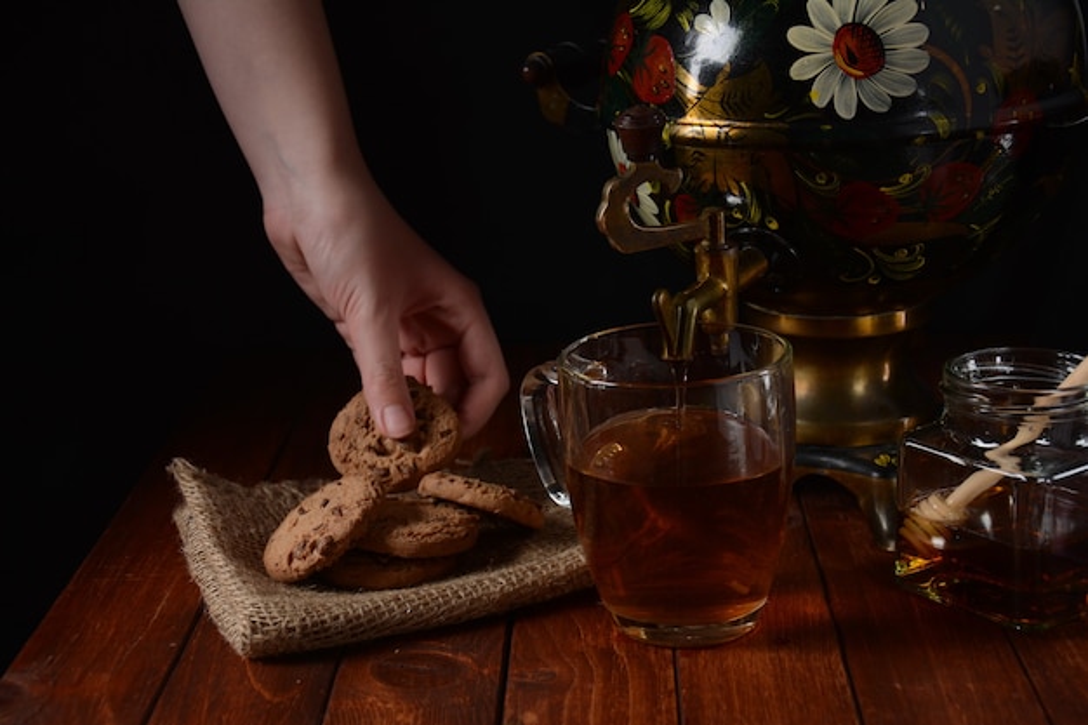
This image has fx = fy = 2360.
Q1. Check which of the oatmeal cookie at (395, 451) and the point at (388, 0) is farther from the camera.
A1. the point at (388, 0)

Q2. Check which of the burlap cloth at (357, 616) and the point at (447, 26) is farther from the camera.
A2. the point at (447, 26)

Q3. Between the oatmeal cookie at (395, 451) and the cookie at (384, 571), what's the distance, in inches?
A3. 3.5 in

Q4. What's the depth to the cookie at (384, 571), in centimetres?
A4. 92.6 cm

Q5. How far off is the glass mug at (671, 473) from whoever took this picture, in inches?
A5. 33.7 in

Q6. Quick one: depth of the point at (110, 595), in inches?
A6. 37.4 in

